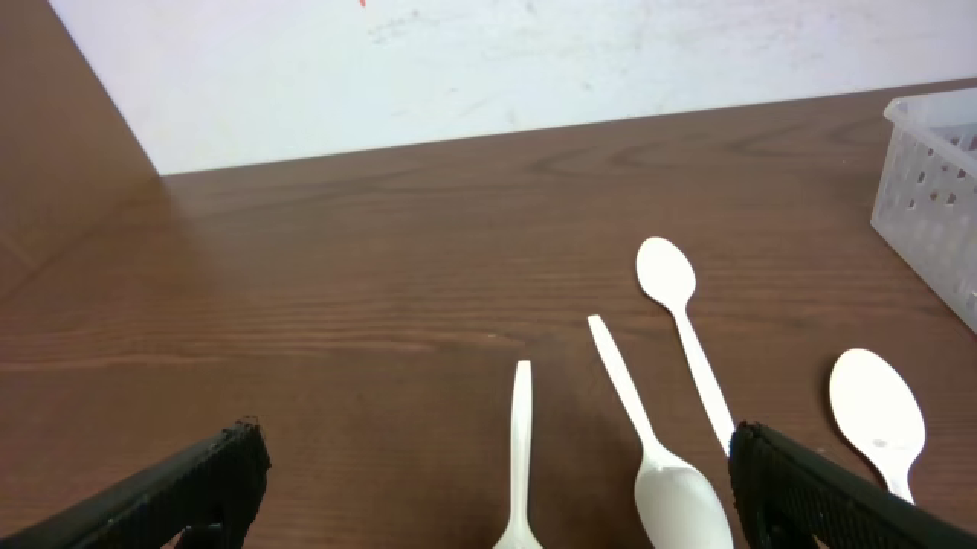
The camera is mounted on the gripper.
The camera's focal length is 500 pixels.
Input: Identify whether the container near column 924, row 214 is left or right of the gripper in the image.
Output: right
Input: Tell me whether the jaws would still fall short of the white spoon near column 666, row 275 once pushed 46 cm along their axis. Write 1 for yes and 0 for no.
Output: 0
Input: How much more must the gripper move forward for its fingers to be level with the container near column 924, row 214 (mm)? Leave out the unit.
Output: 218
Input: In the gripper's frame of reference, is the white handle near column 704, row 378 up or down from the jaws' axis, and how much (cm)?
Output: down by 10.6
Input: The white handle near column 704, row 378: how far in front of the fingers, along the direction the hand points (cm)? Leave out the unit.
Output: 15.8
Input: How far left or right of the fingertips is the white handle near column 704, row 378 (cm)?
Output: right by 12.2
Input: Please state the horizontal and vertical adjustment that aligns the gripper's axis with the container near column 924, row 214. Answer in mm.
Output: right by 266; down by 27
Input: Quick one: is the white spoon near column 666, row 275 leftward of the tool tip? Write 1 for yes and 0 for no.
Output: 0
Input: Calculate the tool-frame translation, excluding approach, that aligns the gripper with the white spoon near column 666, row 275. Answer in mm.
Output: right by 122; down by 81
